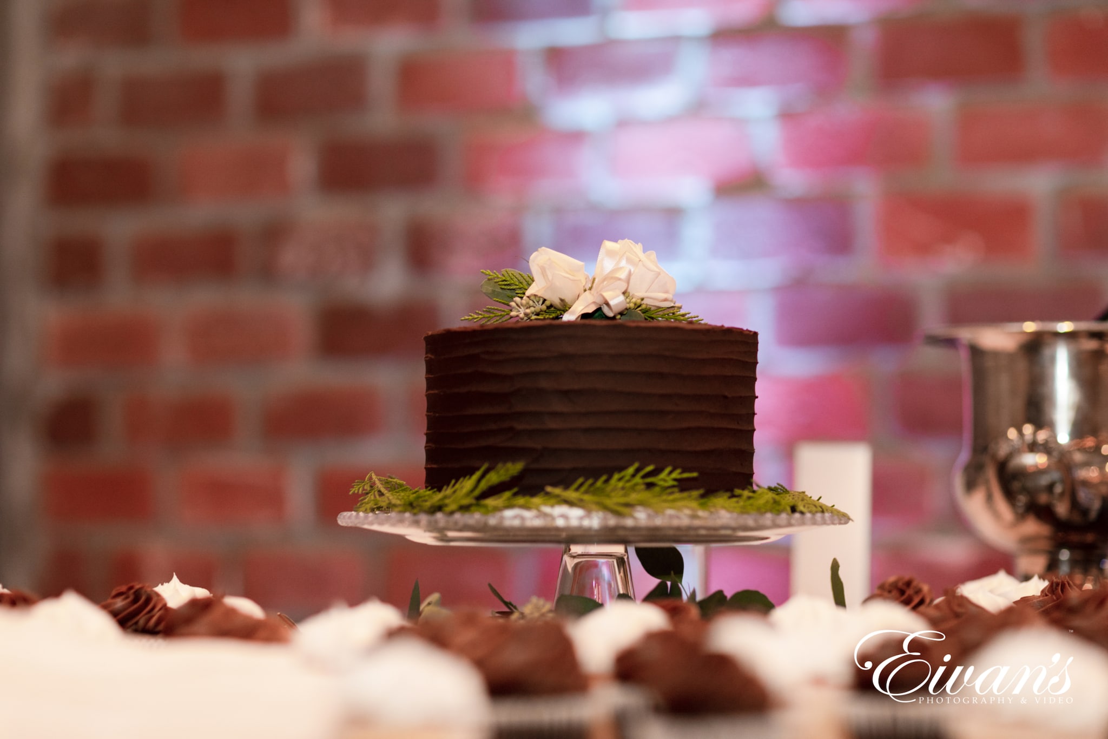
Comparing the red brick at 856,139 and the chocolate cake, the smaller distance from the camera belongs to the chocolate cake.
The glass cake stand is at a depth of 1.10 m.
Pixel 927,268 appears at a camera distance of 1.99 m.
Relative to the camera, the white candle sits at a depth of 1.46 m.
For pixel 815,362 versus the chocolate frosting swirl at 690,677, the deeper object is pixel 815,362.
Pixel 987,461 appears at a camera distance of 1.47 m.
